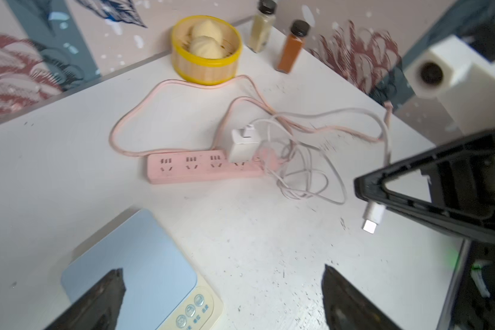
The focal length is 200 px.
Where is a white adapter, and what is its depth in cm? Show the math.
Pixel: (247, 140)
Edges: (241, 162), (248, 124)
Span in the image = √((248 − 241)² + (162 − 124)²) = 39 px
Physical span ≈ 6.6 cm
Distance = focal length × physical span ÷ span in the image = 200 × 6.6 ÷ 39 = 33.8 cm
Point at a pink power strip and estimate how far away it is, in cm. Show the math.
Pixel: (173, 168)
Edges: (146, 169), (279, 161)
Span in the image = √((279 − 146)² + (169 − 161)²) = 133 px
Physical span ≈ 23.6 cm
Distance = focal length × physical span ÷ span in the image = 200 × 23.6 ÷ 133 = 35.5 cm
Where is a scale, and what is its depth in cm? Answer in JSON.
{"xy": [170, 309], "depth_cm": 24.8}
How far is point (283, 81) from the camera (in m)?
0.527
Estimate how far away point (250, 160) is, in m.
0.366
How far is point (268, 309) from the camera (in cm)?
28.8
